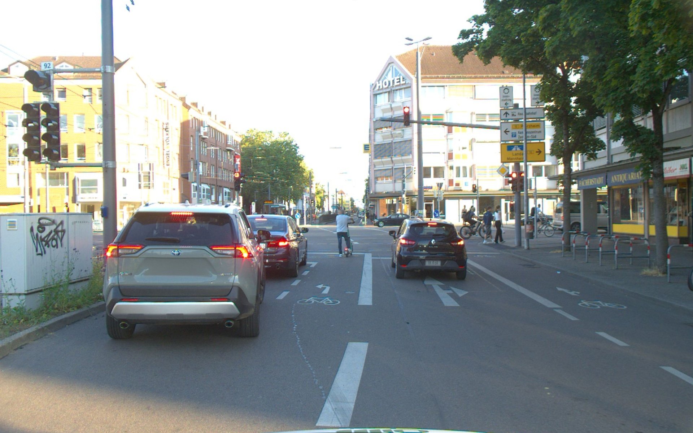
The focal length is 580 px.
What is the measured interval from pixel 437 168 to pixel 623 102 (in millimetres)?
59138

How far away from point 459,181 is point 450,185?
1112 millimetres

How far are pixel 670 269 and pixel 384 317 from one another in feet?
28.5

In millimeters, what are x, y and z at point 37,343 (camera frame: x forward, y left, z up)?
(7096, 3834, -1511)

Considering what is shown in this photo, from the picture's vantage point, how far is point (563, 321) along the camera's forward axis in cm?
877

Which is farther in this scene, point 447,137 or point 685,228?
point 447,137

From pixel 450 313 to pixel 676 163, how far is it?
13053 mm

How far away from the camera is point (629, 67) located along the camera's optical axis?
13864 millimetres

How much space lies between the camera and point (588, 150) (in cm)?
2426

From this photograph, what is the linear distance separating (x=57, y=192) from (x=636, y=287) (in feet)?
227

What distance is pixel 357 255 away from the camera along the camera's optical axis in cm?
2147

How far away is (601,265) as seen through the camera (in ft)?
53.5

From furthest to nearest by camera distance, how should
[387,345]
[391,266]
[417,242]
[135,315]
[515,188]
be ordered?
[515,188] → [391,266] → [417,242] → [387,345] → [135,315]

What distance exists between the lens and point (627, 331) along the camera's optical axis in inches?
316

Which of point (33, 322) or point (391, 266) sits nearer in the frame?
point (33, 322)

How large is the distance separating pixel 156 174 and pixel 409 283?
6479 centimetres

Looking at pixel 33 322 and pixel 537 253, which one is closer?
pixel 33 322

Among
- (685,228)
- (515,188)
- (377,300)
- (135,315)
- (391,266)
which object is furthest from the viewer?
(515,188)

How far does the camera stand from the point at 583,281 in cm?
1391

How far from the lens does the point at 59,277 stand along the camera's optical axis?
29.2 feet

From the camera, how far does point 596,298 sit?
436 inches

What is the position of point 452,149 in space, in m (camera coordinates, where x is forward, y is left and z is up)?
(69.32, -11.89, 7.25)

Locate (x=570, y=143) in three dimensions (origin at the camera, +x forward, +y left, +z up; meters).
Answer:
(21.08, -7.91, 2.39)
